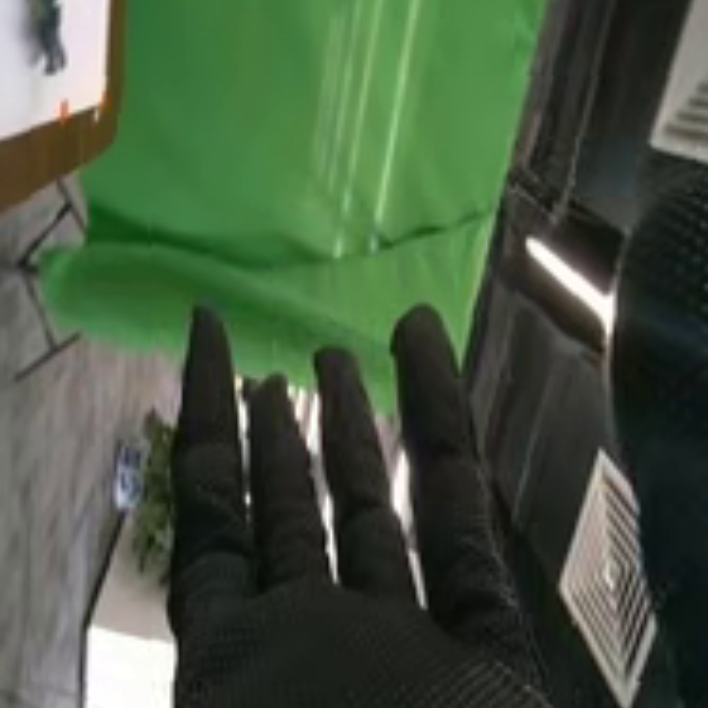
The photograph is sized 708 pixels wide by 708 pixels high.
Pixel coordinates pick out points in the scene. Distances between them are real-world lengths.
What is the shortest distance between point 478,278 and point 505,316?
1561mm

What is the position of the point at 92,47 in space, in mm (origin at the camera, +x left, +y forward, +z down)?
(267, 428, -176)

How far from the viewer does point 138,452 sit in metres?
2.85

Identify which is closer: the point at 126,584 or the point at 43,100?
the point at 43,100

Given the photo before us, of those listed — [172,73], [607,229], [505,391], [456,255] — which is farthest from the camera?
[505,391]

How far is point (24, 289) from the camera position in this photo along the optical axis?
64.32 inches

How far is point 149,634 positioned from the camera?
2.59 meters

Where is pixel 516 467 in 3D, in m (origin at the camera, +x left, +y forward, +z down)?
(-1.059, 2.816, 0.419)

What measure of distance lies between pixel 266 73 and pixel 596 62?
6.736 feet

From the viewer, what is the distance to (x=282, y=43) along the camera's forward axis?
4.536 feet

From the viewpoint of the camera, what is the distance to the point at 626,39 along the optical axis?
237.0cm

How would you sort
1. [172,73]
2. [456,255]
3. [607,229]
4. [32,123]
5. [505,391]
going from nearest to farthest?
[32,123] < [172,73] < [456,255] < [607,229] < [505,391]

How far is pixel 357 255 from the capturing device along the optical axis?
156.3 cm

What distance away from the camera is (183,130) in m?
1.40

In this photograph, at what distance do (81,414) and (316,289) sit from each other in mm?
1503

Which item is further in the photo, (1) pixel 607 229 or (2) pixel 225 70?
(1) pixel 607 229

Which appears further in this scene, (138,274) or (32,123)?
(138,274)

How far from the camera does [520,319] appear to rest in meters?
2.95

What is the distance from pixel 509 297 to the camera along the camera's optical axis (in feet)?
10.14

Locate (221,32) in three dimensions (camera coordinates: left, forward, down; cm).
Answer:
(41.9, 134.7, -57.1)

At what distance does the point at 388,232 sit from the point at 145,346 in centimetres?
91.0

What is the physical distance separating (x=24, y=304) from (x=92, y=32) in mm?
1605

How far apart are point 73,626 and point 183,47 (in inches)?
76.56
